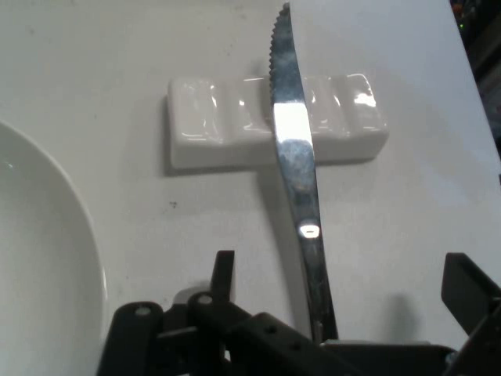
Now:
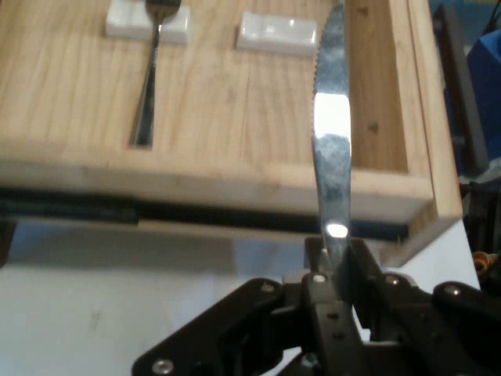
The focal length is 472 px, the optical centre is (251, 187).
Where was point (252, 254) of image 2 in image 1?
out of view
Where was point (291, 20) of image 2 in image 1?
out of view
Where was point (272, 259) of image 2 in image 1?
out of view
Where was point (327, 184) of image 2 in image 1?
moved
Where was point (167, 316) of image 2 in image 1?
out of view
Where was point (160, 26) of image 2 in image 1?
out of view
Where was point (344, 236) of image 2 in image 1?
moved
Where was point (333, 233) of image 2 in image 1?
moved
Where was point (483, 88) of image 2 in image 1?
out of view
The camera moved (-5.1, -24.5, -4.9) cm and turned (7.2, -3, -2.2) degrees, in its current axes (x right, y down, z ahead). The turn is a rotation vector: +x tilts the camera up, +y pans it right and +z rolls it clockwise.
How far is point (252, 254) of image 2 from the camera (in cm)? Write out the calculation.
Same point in image 1: out of view, so can't triangulate
Depth by eye ~ 39.2 cm
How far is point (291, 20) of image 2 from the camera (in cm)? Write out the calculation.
Same point in image 1: out of view, so can't triangulate
Depth by eye ~ 45.8 cm
